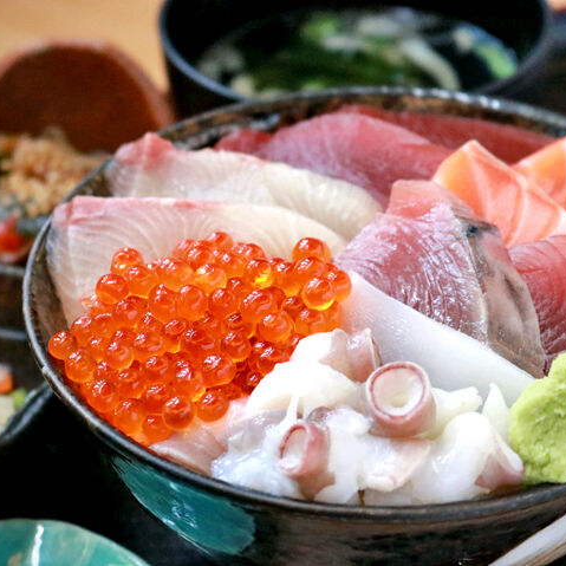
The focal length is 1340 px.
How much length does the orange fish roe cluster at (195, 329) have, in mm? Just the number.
64
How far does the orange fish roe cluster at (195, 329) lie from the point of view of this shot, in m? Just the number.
0.294
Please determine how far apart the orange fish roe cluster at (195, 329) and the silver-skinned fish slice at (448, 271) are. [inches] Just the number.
2.3
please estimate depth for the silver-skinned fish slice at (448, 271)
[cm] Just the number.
30.0
